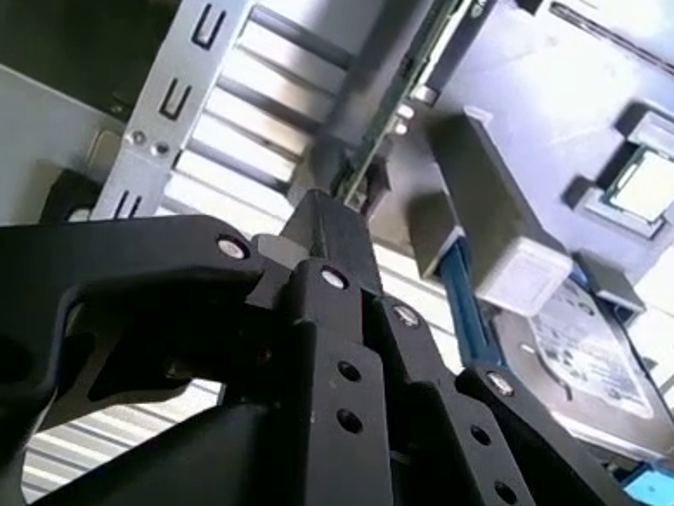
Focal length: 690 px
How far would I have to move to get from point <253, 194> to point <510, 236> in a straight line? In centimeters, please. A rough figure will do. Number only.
18

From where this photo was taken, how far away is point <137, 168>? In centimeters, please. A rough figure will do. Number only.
19

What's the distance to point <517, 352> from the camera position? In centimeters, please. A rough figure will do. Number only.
31

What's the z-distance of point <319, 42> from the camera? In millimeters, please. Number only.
347

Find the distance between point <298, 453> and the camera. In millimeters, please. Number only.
73

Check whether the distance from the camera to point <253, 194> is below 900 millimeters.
Yes.

